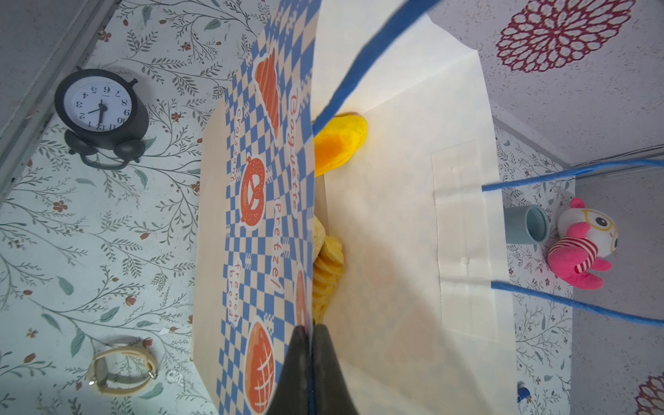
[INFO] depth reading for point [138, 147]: 12.7 inches.
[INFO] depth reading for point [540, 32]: 16.7 inches.
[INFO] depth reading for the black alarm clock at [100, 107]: 11.7 inches.
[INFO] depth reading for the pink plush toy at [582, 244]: 20.5 inches.
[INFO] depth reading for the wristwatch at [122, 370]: 11.6 inches.
